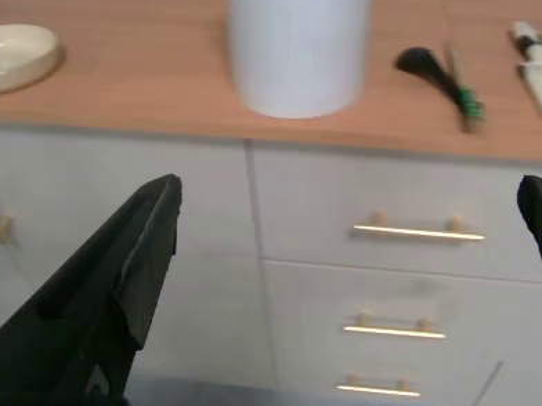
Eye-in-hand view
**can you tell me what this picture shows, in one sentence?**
a blurry view past dark gripper fingers of pale cabinets and drawers with gold handles, under a wooden countertop that has a white cylinder, a pale dish and a few utensil-like items on it.

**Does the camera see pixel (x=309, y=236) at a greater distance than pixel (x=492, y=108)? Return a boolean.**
true

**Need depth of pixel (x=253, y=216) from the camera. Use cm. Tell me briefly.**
54.6 centimetres or so.

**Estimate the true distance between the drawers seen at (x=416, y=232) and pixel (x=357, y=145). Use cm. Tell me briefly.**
I get 14.1 centimetres.

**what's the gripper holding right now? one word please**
nothing

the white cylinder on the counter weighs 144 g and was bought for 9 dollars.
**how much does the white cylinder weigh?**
the white cylinder weighs 144 g.

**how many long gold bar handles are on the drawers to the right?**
three handles

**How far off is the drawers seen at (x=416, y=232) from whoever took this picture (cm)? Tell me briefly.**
50.3 centimetres, roughly.

